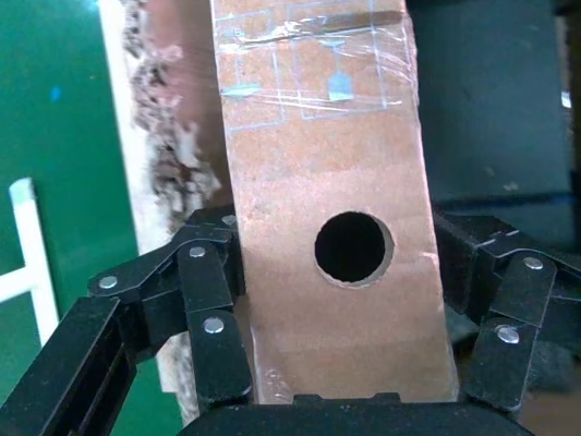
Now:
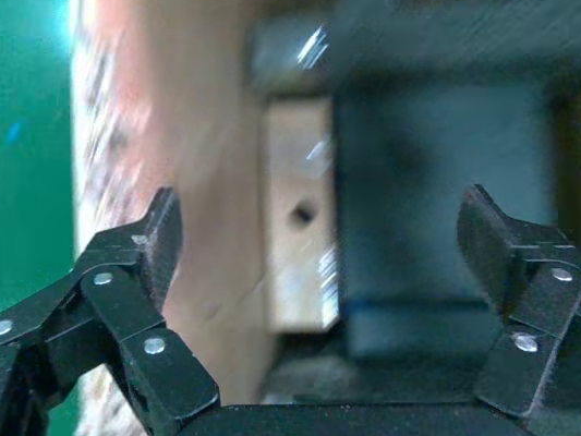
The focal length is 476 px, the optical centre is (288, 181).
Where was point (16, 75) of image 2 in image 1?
[49, 38]
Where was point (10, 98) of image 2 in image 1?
[47, 61]
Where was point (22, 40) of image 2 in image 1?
[48, 4]
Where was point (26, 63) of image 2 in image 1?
[56, 25]
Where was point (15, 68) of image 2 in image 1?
[47, 31]
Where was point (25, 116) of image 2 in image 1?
[63, 76]
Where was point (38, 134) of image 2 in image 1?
[78, 92]
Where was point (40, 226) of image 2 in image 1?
[93, 177]
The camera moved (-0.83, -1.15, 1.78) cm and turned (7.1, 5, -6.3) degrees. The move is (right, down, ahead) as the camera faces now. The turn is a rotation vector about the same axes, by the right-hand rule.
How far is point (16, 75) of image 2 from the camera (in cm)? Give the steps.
Match in image 1: (49, 38)
Lens distortion: small
Without the rotation = (49, 38) rotated by (-7.1, -5, 6.3) degrees = (18, 67)
Disparity in y = 67 - 75 = -8 px, too small to triangulate
Estimated depth ~ 42.7 cm
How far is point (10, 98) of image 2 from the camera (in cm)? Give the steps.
Match in image 1: (47, 61)
Lens distortion: small
Without the rotation = (47, 61) rotated by (-7.1, -5, 6.3) degrees = (12, 90)
Disparity in y = 90 - 98 = -8 px, too small to triangulate
Estimated depth ~ 42.9 cm
